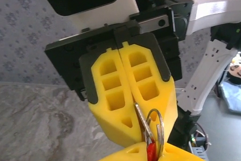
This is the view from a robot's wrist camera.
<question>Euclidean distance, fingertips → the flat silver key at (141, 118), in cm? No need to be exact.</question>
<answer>2</answer>
